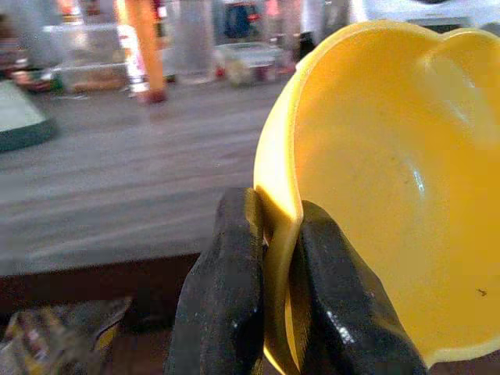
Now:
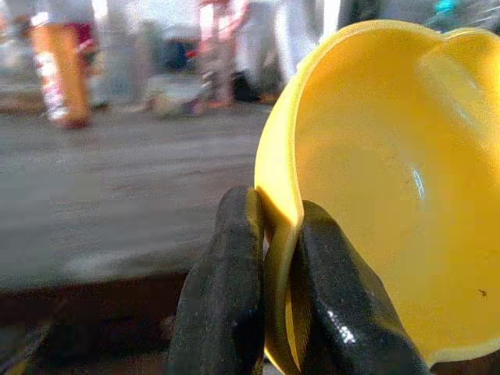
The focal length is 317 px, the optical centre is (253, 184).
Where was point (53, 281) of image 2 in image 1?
hidden
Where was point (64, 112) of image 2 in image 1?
[144, 87]
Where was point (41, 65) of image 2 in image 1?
[123, 37]
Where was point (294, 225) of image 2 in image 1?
moved
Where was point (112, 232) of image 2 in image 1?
hidden
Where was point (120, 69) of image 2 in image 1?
[188, 40]
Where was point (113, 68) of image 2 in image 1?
[181, 38]
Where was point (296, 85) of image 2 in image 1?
moved
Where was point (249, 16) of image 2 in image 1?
out of view
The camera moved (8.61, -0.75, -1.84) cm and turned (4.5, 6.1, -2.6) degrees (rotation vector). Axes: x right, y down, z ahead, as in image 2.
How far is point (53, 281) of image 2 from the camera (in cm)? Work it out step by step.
Match in image 1: hidden, so can't triangulate
Depth by eye: about 22.5 cm
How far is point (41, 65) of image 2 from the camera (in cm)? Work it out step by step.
Match in image 1: (123, 37)
Lens distortion: small
With the camera's turn undone = (123, 37) rotated by (-4.5, -6.1, 2.6) degrees = (93, 53)
Shift in x = 93 - 41 = 52 px
Pixels from centre = 93 - 253 = -160 px
Depth = (focal length * move right - pixels from centre * move ahead) / shift = (317 * 8.61 - (-160) * (-1.84)) / 52 = (2729.37 - 294.4) / 52 = 2434.97 / 52 = 46.8 cm
